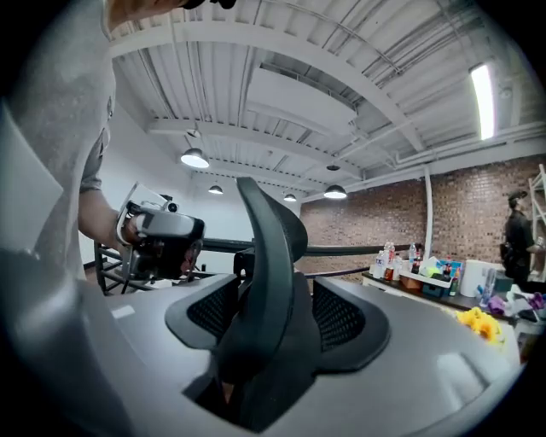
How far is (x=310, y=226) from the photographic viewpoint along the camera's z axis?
19.388ft

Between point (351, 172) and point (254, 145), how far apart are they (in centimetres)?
270.3

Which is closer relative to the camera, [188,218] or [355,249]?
[188,218]

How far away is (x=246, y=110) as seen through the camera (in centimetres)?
190.6

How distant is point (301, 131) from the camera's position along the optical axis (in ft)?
7.735

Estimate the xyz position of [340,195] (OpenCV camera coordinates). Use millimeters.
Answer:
(1545, -446, 2772)

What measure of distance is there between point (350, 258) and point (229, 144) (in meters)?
4.790

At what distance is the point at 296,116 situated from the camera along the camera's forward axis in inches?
65.60

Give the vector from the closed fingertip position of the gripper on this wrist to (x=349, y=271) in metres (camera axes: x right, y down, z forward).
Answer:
(0.704, 0.472, 0.933)

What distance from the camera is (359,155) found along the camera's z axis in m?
2.744

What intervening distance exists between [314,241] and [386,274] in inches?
187.54

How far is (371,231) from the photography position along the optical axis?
9.706ft

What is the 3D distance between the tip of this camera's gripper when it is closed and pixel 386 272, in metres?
1.207

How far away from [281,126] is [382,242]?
3.531 meters

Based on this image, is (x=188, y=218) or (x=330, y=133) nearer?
(x=188, y=218)

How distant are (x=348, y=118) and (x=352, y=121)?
166mm

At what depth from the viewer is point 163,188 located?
3236 millimetres

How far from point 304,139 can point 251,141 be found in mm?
1160

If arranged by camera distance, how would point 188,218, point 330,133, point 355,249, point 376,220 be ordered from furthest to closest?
point 376,220
point 330,133
point 355,249
point 188,218

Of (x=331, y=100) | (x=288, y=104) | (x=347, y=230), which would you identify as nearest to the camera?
(x=331, y=100)

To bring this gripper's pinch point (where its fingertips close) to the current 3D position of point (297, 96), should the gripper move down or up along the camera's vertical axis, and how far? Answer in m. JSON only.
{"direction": "up", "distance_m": 1.547}

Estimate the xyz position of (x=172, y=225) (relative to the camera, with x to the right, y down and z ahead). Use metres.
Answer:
(-0.101, 0.011, 0.110)

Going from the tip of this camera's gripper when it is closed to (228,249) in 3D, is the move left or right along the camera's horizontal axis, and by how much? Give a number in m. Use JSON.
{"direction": "left", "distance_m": 0.279}

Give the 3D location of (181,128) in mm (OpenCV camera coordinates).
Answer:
(-1927, -1804, 2039)

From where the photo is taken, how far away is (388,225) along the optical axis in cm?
250.5

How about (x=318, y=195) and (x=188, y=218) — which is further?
(x=318, y=195)

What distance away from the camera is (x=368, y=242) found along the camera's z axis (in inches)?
117.61
